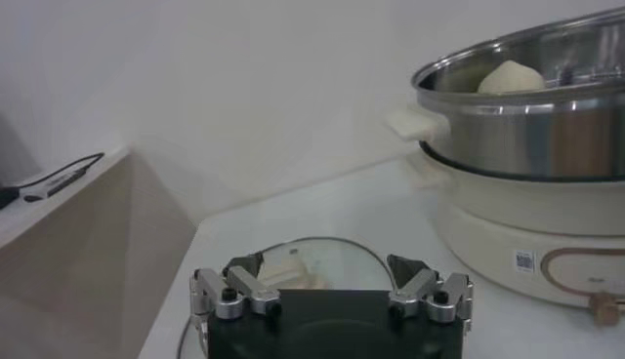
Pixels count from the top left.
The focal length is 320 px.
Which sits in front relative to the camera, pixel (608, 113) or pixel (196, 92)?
Pixel (608, 113)
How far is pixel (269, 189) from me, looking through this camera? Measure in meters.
0.718 meters
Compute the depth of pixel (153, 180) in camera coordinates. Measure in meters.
0.692 meters
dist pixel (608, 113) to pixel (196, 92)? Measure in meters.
0.604 meters
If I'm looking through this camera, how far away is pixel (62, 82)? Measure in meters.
0.600 meters
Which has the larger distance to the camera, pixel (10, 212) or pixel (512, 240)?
Pixel (10, 212)
